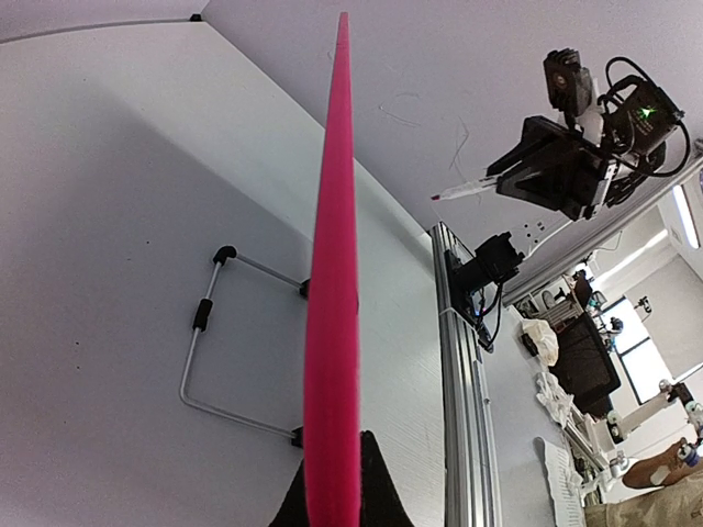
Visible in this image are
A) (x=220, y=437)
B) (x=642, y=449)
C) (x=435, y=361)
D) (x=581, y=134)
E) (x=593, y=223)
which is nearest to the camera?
(x=220, y=437)

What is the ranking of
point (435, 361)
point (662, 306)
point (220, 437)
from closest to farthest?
1. point (220, 437)
2. point (435, 361)
3. point (662, 306)

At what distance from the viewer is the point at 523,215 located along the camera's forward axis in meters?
0.81

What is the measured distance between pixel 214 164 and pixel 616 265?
526.8 centimetres

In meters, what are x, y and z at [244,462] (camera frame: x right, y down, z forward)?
(-0.069, 0.148, 0.235)

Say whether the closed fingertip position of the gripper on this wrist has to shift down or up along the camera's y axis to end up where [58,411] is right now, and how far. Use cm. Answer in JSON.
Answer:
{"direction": "down", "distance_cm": 3.9}

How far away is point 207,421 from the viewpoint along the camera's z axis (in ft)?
0.78

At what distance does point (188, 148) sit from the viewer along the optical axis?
39.5 centimetres

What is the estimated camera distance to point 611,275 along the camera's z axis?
4099mm

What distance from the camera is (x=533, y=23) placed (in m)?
0.58

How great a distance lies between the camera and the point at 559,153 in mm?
271

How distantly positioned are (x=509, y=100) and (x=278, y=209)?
0.55 meters

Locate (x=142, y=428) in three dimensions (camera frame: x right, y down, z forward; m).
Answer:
(-0.127, 0.110, 0.199)

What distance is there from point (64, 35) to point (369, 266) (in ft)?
1.77

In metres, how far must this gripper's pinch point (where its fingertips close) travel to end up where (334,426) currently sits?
0.04

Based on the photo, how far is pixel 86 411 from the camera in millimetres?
178

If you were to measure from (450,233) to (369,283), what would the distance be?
0.44m

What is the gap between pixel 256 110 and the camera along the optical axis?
577 mm

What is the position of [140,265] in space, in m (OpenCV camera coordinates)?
(-0.160, 0.007, 0.269)

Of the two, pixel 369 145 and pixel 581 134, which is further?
pixel 369 145

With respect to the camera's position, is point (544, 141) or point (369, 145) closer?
point (544, 141)

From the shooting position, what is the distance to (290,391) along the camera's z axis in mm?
308

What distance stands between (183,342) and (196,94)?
0.37 meters

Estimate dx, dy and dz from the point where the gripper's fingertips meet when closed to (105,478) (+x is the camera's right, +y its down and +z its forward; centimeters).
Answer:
(-13.7, 7.7, 6.9)

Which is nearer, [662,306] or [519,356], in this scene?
[519,356]

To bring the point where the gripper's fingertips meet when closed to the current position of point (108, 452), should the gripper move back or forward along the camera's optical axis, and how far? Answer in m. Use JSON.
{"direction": "forward", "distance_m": 0.080}

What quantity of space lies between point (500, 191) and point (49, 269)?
0.35 m
